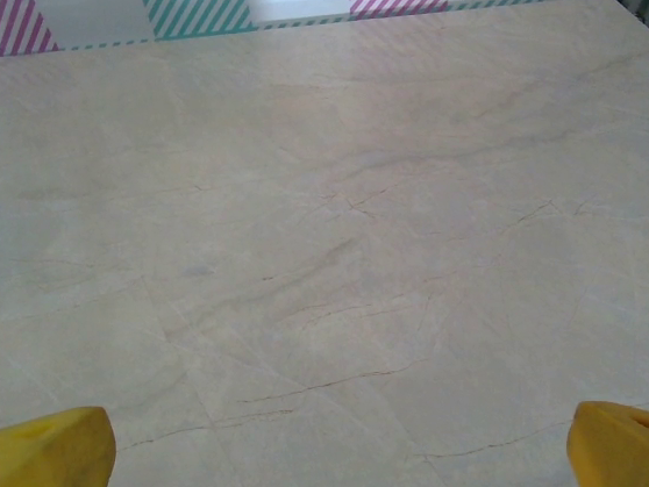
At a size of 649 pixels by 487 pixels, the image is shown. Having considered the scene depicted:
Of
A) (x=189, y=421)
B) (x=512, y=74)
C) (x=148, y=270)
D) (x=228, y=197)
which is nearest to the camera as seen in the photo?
(x=189, y=421)

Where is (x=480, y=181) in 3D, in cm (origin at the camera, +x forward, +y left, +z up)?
(24.1, -8.3, 3.3)

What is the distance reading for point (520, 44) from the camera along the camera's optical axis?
33.7 centimetres

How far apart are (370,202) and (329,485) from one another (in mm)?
136

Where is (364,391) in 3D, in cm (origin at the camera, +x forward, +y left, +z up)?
(17.0, -1.5, -5.6)

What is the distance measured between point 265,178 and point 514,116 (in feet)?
0.51

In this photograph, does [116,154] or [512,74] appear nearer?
[116,154]

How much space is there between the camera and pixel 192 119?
0.30 meters

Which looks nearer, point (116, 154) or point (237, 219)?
point (237, 219)

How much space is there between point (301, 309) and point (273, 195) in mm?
76

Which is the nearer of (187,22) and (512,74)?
(512,74)

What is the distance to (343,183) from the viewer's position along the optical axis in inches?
9.81

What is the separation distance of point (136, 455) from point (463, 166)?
20.6 centimetres

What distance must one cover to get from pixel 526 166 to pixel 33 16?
414 millimetres

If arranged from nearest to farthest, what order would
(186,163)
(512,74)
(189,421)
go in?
(189,421) < (186,163) < (512,74)

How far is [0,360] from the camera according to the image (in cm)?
19.1

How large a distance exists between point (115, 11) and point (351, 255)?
0.33 meters

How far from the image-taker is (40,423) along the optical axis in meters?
0.08

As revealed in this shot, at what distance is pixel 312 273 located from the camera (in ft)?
0.69

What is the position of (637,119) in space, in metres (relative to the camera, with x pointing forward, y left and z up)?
(0.267, -0.185, 0.074)

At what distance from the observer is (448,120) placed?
28.0cm

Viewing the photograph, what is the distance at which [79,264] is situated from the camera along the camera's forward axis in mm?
225

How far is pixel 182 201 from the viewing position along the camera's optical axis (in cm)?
24.9
